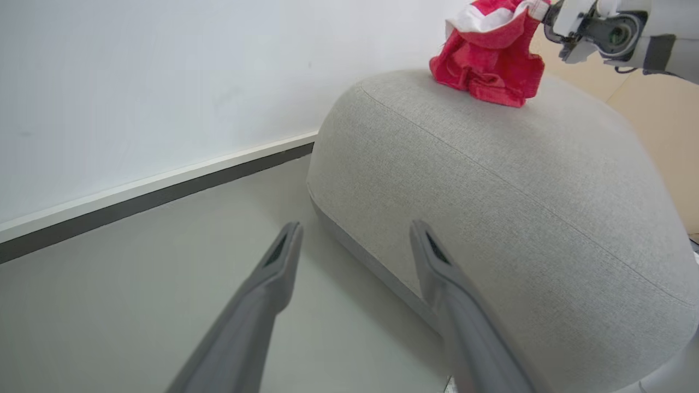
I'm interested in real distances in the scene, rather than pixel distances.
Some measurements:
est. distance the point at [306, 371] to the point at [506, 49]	54.5 cm.
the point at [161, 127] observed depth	44.1 cm.
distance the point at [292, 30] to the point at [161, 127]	30.3 cm.
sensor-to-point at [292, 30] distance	50.7 cm.
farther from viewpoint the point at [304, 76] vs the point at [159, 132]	The point at [304, 76].
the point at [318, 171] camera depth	46.6 cm.
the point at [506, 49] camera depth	35.4 cm.
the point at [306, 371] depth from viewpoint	39.8 cm.
